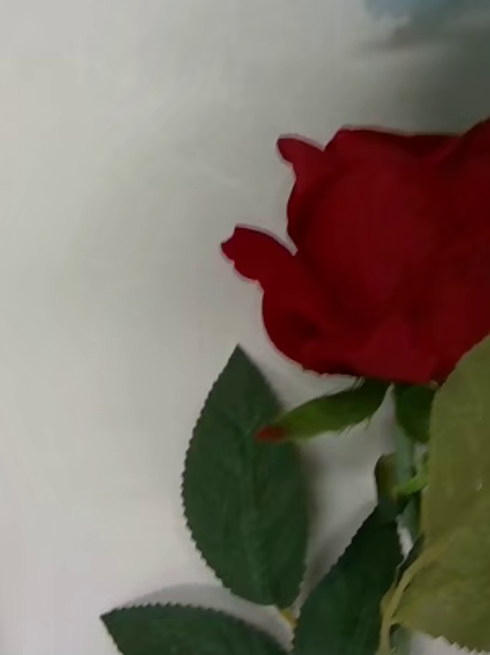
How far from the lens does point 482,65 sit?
0.19 meters

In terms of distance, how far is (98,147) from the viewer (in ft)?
0.66

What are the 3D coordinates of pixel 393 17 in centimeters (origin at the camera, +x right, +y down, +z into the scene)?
(4.6, -9.6, 19.1)

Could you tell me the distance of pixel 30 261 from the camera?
207mm

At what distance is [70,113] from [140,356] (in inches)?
3.18

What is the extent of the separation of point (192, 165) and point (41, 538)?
0.13 meters

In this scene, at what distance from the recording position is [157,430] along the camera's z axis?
0.20 meters

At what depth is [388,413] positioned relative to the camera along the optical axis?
7.78 inches

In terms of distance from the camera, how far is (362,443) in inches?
7.81

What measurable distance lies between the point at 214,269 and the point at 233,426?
0.161 feet

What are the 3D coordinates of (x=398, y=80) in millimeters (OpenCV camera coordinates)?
(47, -76, 192)

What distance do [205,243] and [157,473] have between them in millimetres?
74

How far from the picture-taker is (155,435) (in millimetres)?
205

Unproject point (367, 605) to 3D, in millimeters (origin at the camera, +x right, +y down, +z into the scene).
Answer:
(36, 82, 191)

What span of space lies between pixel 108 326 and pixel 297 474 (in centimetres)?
7.5

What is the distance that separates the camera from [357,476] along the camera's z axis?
7.83 inches

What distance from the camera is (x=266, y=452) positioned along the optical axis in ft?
0.65

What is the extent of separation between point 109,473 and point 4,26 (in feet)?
0.48
